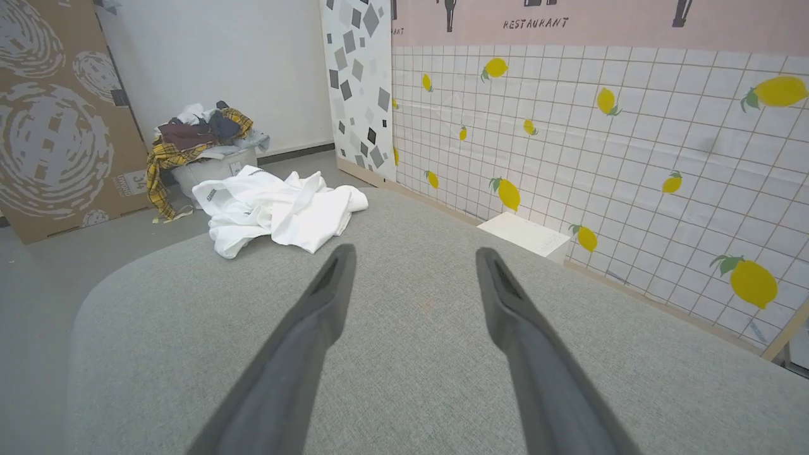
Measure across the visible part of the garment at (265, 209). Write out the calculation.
Real size ≈ 25.6 cm
Endpoints: (207, 213), (367, 204)
Apparent size = √((367 - 207)² + (213 - 204)²) = 160 px
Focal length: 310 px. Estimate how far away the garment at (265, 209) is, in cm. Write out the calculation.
Depth = focal length · real size / apparent size = 310 · 25.6 / 160 = 49.6 cm
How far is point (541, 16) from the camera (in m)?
0.756
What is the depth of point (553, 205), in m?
0.894
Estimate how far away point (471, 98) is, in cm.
99.1
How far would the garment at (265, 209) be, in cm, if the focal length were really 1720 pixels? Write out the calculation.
Depth = focal length · real size / apparent size = 1720 · 25.6 / 160 = 275.2 cm
